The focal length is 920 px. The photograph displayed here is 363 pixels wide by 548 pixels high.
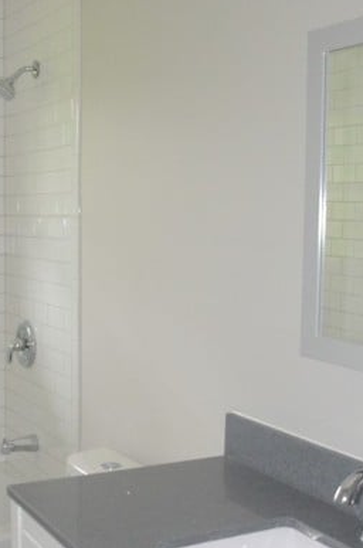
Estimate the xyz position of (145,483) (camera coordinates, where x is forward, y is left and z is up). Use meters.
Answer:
(2.06, 0.08, -0.48)

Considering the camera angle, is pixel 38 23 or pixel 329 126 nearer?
pixel 329 126

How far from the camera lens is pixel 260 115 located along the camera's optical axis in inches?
88.6

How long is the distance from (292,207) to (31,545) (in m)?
0.96

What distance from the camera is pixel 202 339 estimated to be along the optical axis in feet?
8.23

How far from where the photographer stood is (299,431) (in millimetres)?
2125

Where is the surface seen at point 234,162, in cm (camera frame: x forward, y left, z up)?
(235, -13, 28)

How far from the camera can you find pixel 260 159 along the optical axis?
225 cm

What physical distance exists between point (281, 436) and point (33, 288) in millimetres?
1841

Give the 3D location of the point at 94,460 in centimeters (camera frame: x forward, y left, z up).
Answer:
(279, 27, -58)

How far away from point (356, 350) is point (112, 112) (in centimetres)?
142

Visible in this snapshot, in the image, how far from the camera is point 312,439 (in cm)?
208

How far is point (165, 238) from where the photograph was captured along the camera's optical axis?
2.69 meters

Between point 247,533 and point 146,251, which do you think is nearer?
point 247,533

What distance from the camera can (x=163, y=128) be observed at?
8.83 ft

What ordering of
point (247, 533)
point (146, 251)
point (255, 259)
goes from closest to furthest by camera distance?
point (247, 533), point (255, 259), point (146, 251)

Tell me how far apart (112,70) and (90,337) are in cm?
91

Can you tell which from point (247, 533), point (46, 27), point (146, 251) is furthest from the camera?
point (46, 27)

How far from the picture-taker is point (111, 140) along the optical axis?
3.03 meters

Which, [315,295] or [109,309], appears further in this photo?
[109,309]

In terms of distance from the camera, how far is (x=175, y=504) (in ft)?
6.31

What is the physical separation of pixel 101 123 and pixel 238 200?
92 cm

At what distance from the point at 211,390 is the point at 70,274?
1048 mm
